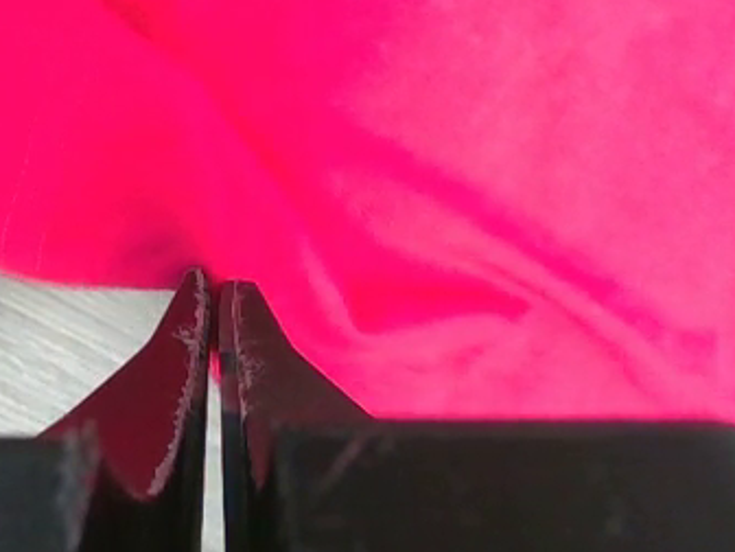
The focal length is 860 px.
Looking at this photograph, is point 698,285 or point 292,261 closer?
point 292,261

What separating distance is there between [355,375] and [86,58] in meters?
0.114

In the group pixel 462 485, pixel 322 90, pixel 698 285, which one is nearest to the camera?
pixel 462 485

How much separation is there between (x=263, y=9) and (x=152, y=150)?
43 mm

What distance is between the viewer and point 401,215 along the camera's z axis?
0.771 ft

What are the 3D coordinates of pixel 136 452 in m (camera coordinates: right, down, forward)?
(-0.021, 0.016, 0.076)

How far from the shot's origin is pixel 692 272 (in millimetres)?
288

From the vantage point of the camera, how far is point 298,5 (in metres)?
0.202

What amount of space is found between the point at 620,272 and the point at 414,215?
0.075m

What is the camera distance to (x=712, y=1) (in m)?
0.252

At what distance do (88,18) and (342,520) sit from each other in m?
0.172

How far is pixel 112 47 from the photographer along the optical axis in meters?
0.186

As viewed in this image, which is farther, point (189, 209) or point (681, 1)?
point (681, 1)

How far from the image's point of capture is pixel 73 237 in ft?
0.646

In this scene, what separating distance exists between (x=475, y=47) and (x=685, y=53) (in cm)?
6.9

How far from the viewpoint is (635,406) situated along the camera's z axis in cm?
29.5

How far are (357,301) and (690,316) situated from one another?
0.120 metres

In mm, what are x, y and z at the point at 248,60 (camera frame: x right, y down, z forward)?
(-29, -52, 202)

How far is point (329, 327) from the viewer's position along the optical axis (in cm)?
23.1

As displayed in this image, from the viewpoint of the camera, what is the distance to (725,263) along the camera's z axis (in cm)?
29.2

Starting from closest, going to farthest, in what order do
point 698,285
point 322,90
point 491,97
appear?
point 322,90
point 491,97
point 698,285

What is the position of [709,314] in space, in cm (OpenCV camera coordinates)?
(10.9, 1.1, 29.7)

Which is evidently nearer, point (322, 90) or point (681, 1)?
point (322, 90)
